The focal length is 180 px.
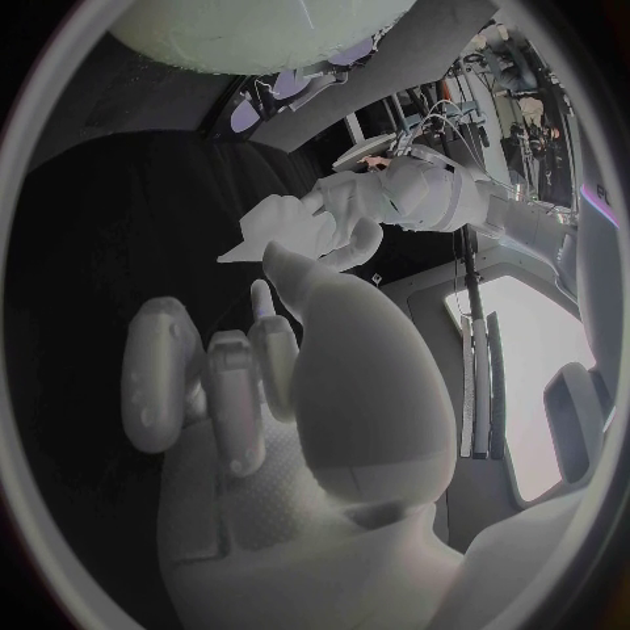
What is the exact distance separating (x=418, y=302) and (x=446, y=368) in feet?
3.025

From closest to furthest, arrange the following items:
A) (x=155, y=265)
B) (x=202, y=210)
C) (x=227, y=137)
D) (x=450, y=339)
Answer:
(x=227, y=137)
(x=155, y=265)
(x=202, y=210)
(x=450, y=339)

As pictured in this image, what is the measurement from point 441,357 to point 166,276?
2.059m

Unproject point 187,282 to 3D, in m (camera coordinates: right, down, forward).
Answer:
(-0.377, -0.079, 0.462)

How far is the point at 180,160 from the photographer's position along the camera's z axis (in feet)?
1.450

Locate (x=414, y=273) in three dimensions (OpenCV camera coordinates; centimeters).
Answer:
(164.5, -52.3, 248.9)

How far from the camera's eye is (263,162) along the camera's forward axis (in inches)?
35.31

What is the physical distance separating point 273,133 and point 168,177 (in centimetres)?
37.6

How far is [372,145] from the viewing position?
1.015m

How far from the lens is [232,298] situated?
614 millimetres

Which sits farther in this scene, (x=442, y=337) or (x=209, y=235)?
(x=442, y=337)

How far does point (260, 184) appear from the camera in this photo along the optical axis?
84.7 cm

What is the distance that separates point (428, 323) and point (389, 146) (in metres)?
1.558

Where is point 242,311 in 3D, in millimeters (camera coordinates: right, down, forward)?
(-258, -10, 643)

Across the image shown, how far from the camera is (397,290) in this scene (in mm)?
2489

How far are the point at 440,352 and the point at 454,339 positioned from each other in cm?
20.6

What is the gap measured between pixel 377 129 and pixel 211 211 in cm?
144.8

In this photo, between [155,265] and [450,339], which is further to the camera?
[450,339]

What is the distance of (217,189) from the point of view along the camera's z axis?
591 millimetres

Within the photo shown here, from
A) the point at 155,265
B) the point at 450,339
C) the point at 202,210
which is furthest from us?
the point at 450,339

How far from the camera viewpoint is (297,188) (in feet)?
4.076

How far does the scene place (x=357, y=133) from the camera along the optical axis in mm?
1066

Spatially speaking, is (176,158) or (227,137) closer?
(227,137)
